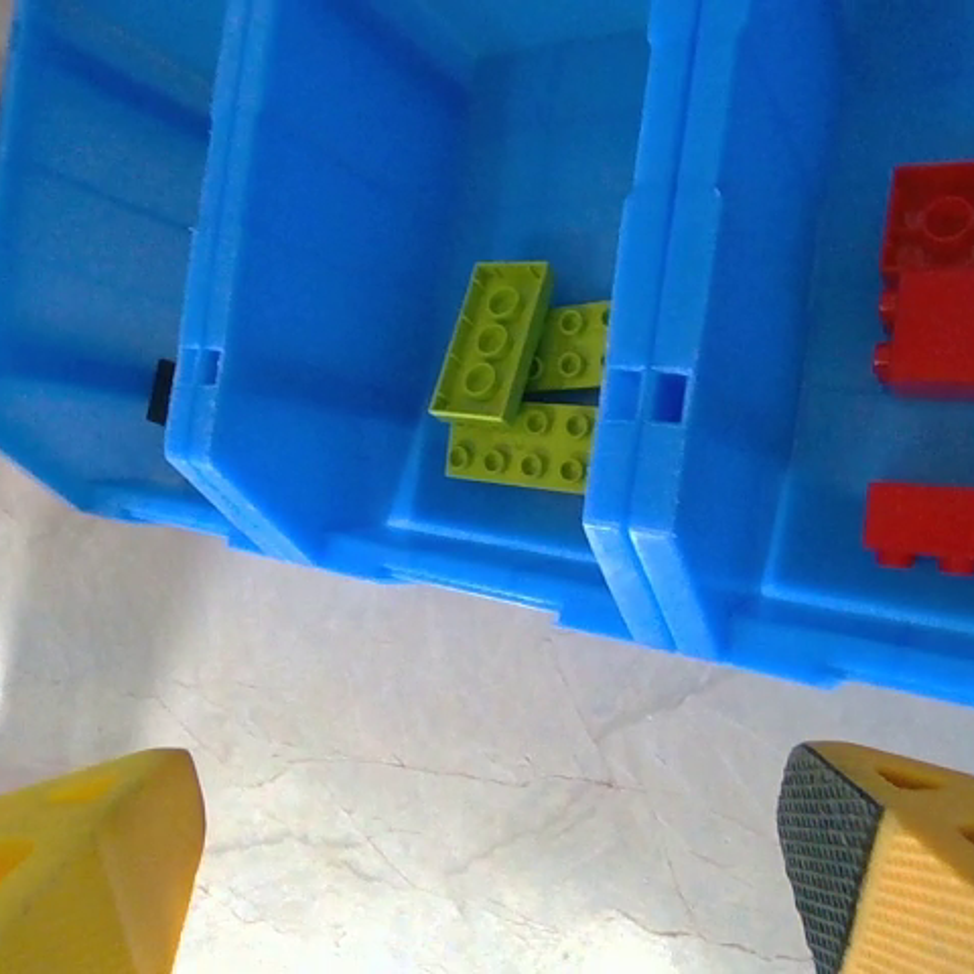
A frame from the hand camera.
In this wrist-cam shot, is the blue tray @ (642, 437) right of the fingers?
yes
With 0.055 m more along my pointing direction, would I still be short of the blue tray @ (642, 437)?
yes
